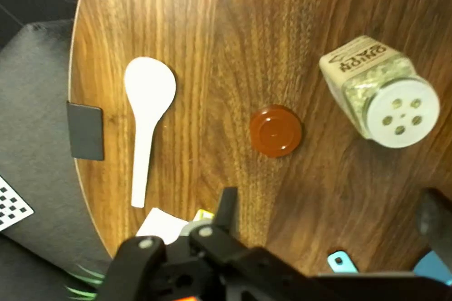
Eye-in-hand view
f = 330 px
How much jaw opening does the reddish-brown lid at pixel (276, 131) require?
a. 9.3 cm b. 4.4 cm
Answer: b.
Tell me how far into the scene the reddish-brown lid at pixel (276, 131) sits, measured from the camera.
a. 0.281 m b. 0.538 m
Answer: a.
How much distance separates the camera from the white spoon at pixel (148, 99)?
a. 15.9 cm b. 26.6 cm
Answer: b.
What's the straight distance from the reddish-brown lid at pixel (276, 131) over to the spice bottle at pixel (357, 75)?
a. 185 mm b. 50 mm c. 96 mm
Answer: c.
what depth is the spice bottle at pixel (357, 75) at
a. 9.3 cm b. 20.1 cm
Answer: b.
